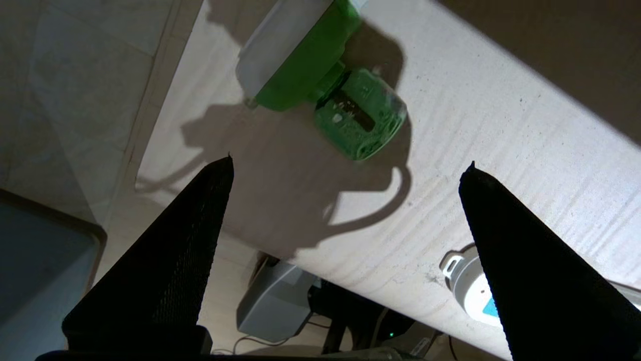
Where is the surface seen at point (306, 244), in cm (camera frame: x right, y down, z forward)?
(-1.1, 4.4, 24.8)

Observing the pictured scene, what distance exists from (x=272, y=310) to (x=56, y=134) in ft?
2.973

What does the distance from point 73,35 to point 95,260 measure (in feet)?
2.468

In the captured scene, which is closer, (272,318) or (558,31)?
(558,31)

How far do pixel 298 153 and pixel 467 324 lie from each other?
8.07 inches

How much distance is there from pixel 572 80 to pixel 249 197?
0.222 m

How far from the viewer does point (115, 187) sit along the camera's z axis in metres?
1.130

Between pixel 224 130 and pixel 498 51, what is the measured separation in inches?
6.95

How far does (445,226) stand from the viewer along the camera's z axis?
24.0 cm

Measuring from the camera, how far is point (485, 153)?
217 millimetres

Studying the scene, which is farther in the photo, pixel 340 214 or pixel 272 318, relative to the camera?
pixel 272 318

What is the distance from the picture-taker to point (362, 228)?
24.1cm

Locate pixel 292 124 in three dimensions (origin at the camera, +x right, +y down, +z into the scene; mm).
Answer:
(-19, -40, 211)

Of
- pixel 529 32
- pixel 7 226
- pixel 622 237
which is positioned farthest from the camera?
pixel 7 226

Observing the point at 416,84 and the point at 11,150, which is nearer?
the point at 416,84

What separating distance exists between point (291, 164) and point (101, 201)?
121.0 centimetres

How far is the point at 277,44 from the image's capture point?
14.4 cm

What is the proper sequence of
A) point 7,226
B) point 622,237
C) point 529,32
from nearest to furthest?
point 529,32
point 622,237
point 7,226

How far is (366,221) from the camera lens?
239mm

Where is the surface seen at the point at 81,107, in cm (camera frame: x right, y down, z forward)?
(-75.2, -24.9, 100.9)

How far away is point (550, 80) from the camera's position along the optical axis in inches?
7.90

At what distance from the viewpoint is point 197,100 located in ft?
0.674

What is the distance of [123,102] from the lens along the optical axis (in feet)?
3.278
